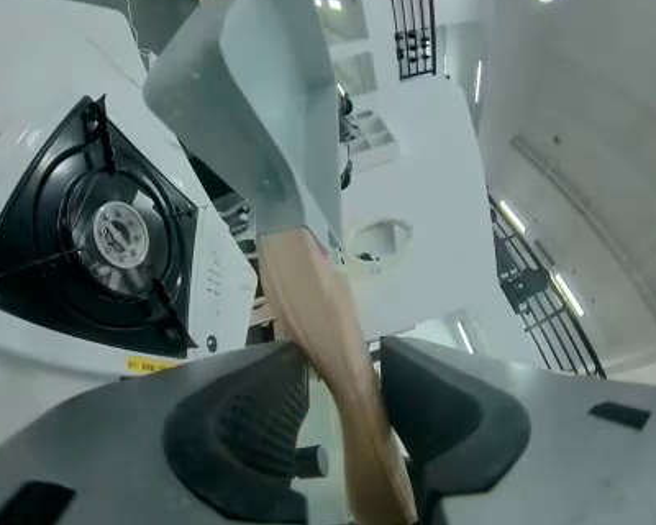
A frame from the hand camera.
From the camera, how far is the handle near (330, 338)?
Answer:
9.8 cm
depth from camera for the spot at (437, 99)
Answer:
319.1 cm
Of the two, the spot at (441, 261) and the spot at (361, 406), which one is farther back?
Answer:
the spot at (441, 261)
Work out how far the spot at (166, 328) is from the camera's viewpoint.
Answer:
24.1 cm
